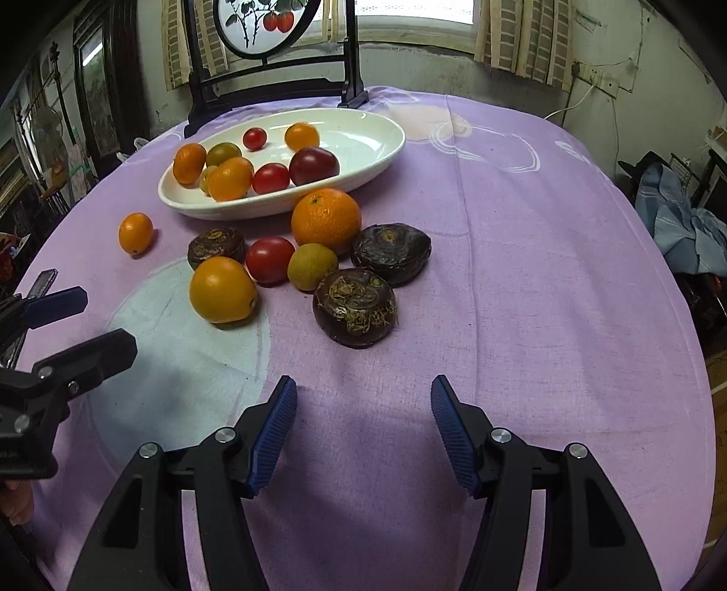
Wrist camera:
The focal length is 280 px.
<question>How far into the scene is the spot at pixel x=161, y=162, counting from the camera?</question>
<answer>About 32.2 centimetres.</answer>
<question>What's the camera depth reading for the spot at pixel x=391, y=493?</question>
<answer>About 9.9 centimetres.</answer>
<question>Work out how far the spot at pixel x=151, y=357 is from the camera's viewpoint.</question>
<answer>About 13.5 centimetres.</answer>
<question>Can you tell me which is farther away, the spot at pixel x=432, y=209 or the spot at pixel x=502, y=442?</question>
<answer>The spot at pixel x=432, y=209.</answer>
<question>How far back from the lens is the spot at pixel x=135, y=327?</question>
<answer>About 14.8 centimetres.</answer>
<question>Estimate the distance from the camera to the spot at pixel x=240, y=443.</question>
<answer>About 7.2 centimetres.</answer>
